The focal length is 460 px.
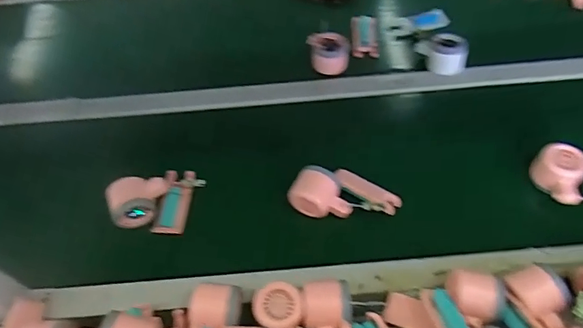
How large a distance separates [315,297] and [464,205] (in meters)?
0.355

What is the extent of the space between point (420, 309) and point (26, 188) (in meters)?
1.005

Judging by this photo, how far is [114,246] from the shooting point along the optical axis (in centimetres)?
121.5

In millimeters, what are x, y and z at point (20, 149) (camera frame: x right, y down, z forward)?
(-649, -35, 1093)

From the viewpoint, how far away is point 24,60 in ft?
3.761

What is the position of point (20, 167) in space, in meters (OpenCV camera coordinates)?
(-0.653, 0.009, 1.100)

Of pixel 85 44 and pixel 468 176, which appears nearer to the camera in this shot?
pixel 468 176

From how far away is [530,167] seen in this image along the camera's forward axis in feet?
2.210

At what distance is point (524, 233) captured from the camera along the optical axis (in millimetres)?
668

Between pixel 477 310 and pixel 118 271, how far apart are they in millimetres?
972

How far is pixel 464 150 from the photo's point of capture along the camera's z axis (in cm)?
77.0

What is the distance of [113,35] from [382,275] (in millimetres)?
983

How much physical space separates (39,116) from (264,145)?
0.433m

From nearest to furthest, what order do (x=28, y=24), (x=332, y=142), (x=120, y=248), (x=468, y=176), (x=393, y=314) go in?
1. (x=393, y=314)
2. (x=468, y=176)
3. (x=332, y=142)
4. (x=28, y=24)
5. (x=120, y=248)

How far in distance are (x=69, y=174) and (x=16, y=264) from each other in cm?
25.0

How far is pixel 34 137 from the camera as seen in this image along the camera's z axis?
1.106m

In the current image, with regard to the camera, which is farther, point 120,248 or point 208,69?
point 208,69

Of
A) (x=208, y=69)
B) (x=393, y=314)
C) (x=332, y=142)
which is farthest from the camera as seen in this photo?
(x=208, y=69)

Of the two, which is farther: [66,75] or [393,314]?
[66,75]

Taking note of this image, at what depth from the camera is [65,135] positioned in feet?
3.752

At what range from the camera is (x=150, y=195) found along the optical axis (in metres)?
0.649

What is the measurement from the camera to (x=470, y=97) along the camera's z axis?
0.771 meters

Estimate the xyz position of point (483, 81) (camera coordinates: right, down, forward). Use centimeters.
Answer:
(32.5, -14.0, 77.1)
